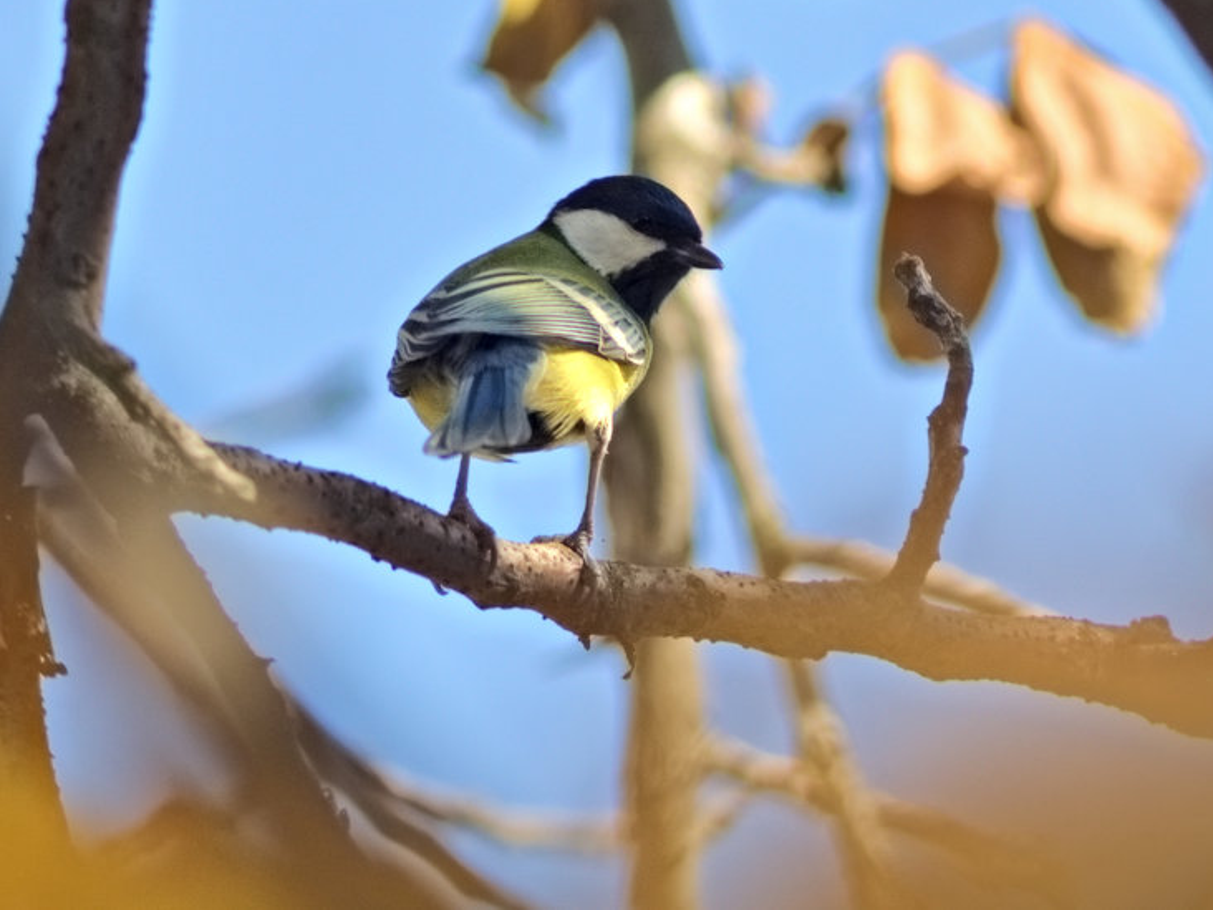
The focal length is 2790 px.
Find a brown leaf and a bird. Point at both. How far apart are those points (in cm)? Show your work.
Brown leaf: pixel (1101, 171), depth ≈ 64.1 cm
Bird: pixel (547, 333), depth ≈ 64.0 cm
Offset in the image plane ≈ 13.3 cm
Depth offset = 64.1 − 64.0 = 0.1 cm
Distance = √(offset in the image plane² + depth offset²) = √(13.3² + 0.1²) = 13.3 cm
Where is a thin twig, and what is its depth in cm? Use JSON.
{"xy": [791, 610], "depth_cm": 50.6}
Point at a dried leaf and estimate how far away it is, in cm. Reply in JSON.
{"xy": [945, 191], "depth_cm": 63.2}
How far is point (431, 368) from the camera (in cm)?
65.0
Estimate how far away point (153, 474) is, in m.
0.436
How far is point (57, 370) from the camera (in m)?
0.439
